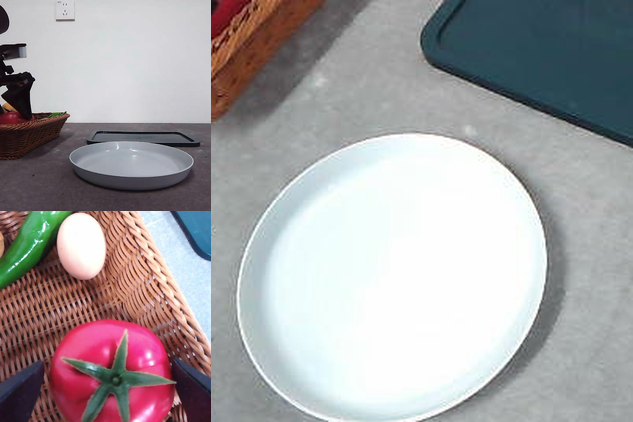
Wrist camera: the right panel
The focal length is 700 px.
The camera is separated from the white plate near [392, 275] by 420 mm.
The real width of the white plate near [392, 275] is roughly 184 mm.
